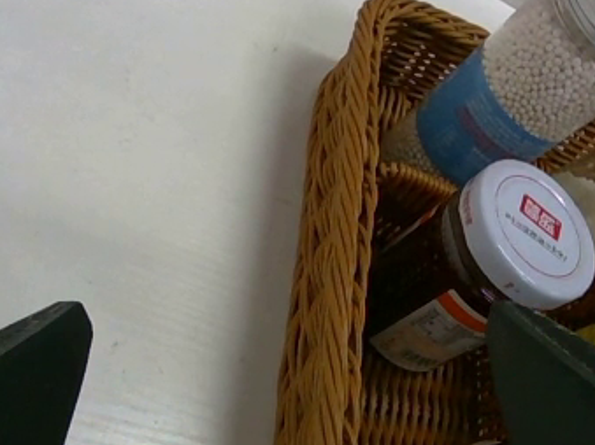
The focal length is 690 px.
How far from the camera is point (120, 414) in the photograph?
0.848 ft

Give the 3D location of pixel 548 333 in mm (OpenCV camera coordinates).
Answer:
(43, 19, 117)

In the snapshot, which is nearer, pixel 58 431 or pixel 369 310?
pixel 58 431

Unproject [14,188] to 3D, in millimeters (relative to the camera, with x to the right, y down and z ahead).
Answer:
(-116, -14, 282)

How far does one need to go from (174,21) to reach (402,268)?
186 mm

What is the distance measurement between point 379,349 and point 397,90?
0.566 feet

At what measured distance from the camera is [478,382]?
33.3cm

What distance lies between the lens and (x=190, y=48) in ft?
1.196

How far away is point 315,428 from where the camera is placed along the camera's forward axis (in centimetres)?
23.1

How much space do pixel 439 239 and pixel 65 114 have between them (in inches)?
6.87

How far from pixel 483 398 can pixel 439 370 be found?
0.024m

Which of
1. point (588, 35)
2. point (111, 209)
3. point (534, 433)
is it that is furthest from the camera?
point (111, 209)

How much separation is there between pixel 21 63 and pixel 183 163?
0.084m

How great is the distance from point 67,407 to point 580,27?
231 mm

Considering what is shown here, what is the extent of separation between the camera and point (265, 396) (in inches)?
11.43

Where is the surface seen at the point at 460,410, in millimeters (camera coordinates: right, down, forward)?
(79, 91, 326)

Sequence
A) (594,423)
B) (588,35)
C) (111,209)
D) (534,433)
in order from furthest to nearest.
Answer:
(111,209) > (588,35) > (534,433) > (594,423)

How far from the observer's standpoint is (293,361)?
0.942 ft

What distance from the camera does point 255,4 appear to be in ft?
1.330

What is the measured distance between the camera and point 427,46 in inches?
15.26

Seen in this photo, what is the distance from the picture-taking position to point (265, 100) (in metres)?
0.372

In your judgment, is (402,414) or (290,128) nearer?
(402,414)
